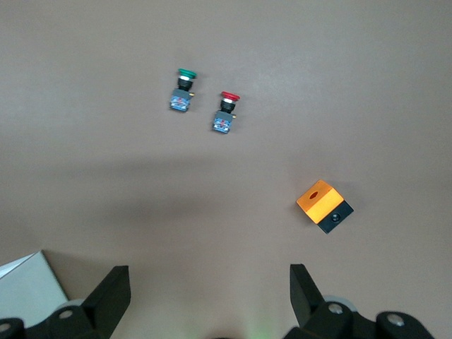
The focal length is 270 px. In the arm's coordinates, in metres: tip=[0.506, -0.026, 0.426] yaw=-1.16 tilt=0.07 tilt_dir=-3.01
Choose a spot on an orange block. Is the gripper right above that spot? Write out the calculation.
Orange block: pixel (320, 199)
Where the gripper would land: (224, 162)
Error right in the image ≈ 0.187 m
Error up in the image ≈ -0.063 m
Image right, in the arm's axes = (cos(yaw), sin(yaw)) = (cos(-1.16), sin(-1.16)) = (0.399, -0.917)
Image up, in the arm's axes = (-sin(yaw), cos(yaw)) = (0.917, 0.399)
Move = error right × image right + error up × image up = 0.187 × (0.399, -0.917) + (-0.063) × (0.917, 0.399) = (0.017, -0.197) m
Goal = tip + move = (0.506, -0.026) + (0.017, -0.197) = (0.523, -0.223) m
Distance to move = √(0.017² + (-0.197)²) = 0.198 m
Lined up (within 0.02 m)? 0.198 ≥ 0.02, so no
